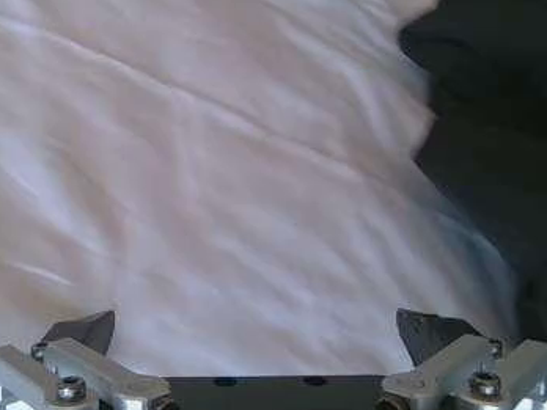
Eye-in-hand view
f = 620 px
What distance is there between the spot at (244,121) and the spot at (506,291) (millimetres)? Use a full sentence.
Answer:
The segment joining the spot at (244,121) and the spot at (506,291) has a length of 159 mm.
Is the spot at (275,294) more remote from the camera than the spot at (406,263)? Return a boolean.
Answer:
false
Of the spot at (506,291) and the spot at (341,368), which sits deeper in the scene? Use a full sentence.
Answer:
Of the spot at (506,291) and the spot at (341,368), the one sitting further away is the spot at (506,291).
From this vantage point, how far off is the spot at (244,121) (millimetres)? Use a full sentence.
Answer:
Looking through the camera, the spot at (244,121) is about 311 mm away.
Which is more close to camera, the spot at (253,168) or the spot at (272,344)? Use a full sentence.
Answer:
In the comparison between the spot at (253,168) and the spot at (272,344), the closer to the camera is the spot at (272,344).
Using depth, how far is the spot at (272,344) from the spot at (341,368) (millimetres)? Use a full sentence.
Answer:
A string stretched from the spot at (272,344) to the spot at (341,368) would measure 31 mm.
